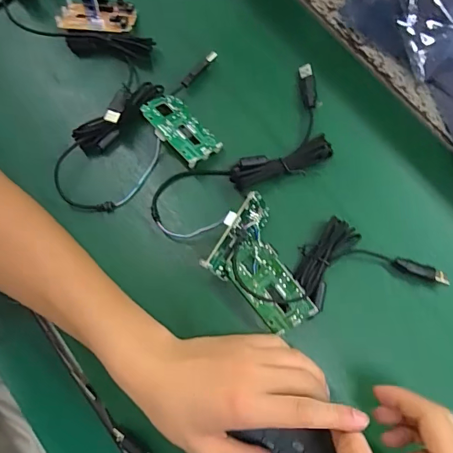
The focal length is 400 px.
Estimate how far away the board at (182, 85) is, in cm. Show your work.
Edge pixels: (55, 165), (216, 58)
True span ≈ 19.0 cm
Span in pixels = √((216 - 55)² + (165 - 58)²) = 193 px
Depth = focal length · true span / span in pixels = 400 · 19.0 / 193 = 39.4 cm
